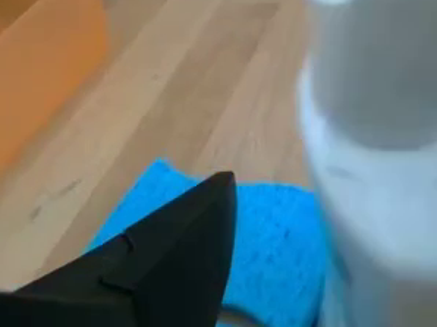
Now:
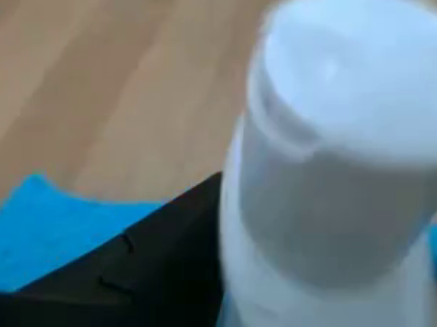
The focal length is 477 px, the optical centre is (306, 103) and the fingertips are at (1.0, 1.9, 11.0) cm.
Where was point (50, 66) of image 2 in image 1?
[171, 74]
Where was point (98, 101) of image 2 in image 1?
[212, 101]
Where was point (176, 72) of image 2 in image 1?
[279, 75]
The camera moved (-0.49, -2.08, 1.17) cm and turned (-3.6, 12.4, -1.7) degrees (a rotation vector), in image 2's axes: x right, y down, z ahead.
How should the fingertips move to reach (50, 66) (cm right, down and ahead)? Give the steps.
In image 1: (171, 74)
Lens distortion: small
Without the rotation = (171, 74) rotated by (3.6, -12.4, 1.7) degrees = (50, 34)
Shift in y = 34 − 66 = -32 px
Pixels from centre = 34 − 103 = -69 px
Depth = (focal length × move down − pixels from centre × move ahead) / shift = (477 × (-2.08) − (-69) × 1.17) / (-32) = (-992.16 − (-80.73)) / (-32) = -911.43 / (-32) = 28.5 cm
Right of the camera = (x − centre x) × depth / focal length = (50 − 306) × 28.5 / 477 = -15.3 cm
Down from the camera = (y − centre y) × depth / focal length = (66 − 103) × 28.5 / 477 = -2.2 cm
From the fingertips = (right, down, depth) − fingertips = (-15.3, -2.2, 28.5) − (1.0, 1.9, 11.0) = (-16.3, -4.1, 17.5) cm
Between the fingers? no
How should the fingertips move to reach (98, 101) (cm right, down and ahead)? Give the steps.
In image 1: (212, 101)
Lens distortion: small
Without the rotation = (212, 101) rotated by (3.6, -12.4, 1.7) degrees = (98, 65)
Shift in y = 65 − 101 = -36 px
Pixels from centre = 65 − 103 = -38 px
Depth = (focal length × move down − pixels from centre × move ahead) / shift = (477 × (-2.08) − (-38) × 1.17) / (-36) = (-992.16 − (-44.46)) / (-36) = -947.7 / (-36) = 26.3 cm
Right of the camera = (x − centre x) × depth / focal length = (98 − 306) × 26.3 / 477 = -11.5 cm
Down from the camera = (y − centre y) × depth / focal length = (101 − 103) × 26.3 / 477 = -0.1 cm
From the fingertips = (right, down, depth) − fingertips = (-11.5, -0.1, 26.3) − (1.0, 1.9, 11.0) = (-12.5, -2.0, 15.3) cm
Between the fingers? no
